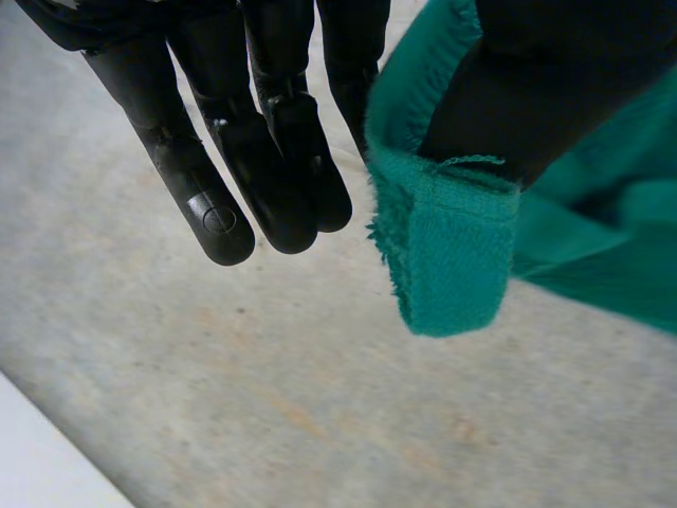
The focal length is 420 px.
Tell me the distance from the camera to the spot at <229, 360>. Use mm. Number only. -> 512
depth from camera for the spot at <550, 422>
Use mm. Number only. -> 441
How far does the spot at <332, 267> lie from the point of view of this shot? Use mm. Number only. -> 514
How far does the camera sit from the spot at <119, 259>? Use mm. Number only. -> 579
Which is closer: the spot at <498, 455>, the spot at <153, 198>? -> spot at <498, 455>
How far is the spot at <229, 360> away from the spot at <550, 422>? Use mm. Number only. -> 372
